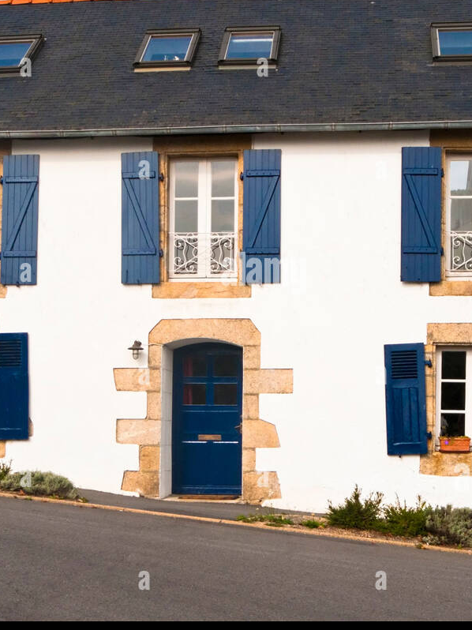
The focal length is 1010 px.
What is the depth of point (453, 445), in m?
10.83
